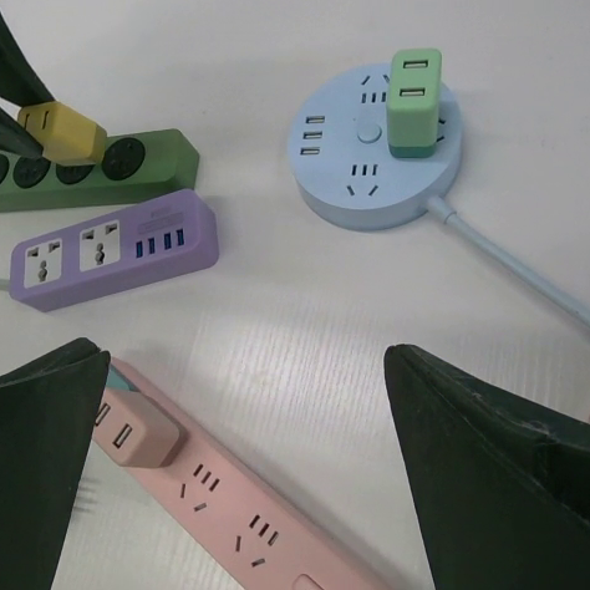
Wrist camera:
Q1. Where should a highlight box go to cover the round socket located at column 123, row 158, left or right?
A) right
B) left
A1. B

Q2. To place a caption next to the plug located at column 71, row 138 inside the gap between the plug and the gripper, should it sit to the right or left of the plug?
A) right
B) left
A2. A

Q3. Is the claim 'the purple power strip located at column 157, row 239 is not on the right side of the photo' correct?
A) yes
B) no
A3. A

